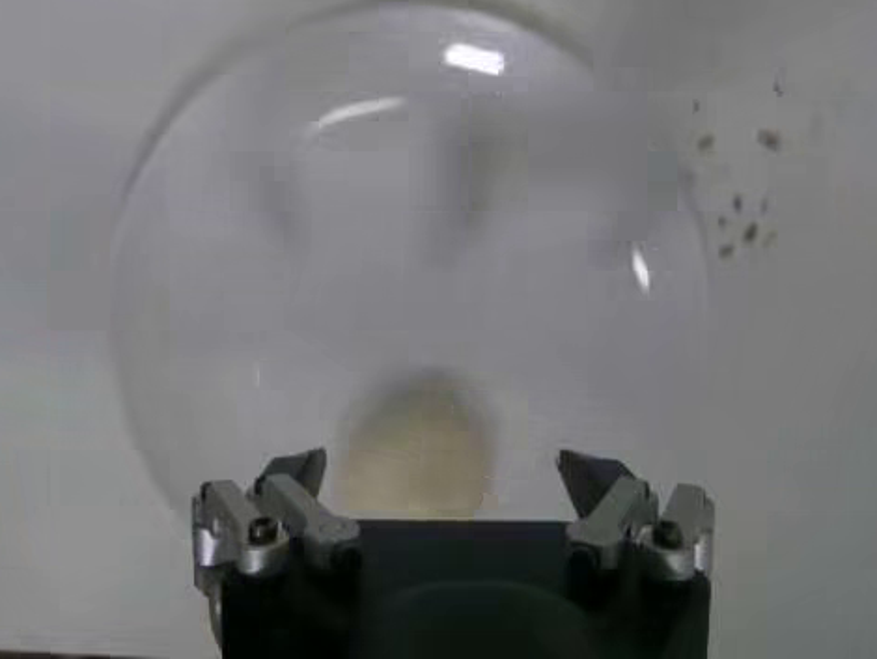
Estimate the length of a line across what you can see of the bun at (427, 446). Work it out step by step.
Real span ≈ 7.8 cm
Edges: (349, 446), (487, 446)
Span in the image = 487 − 349 = 138 px
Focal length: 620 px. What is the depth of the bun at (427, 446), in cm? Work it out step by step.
Distance from the camera = focal length × real span / span in the image = 620 × 7.8 / 138 = 35.0 cm
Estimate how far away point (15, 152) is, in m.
0.311
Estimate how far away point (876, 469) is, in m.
0.390
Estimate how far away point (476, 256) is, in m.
0.341
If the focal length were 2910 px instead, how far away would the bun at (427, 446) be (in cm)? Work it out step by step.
Distance from the camera = focal length × real span / span in the image = 2910 × 7.8 / 138 = 164.5 cm
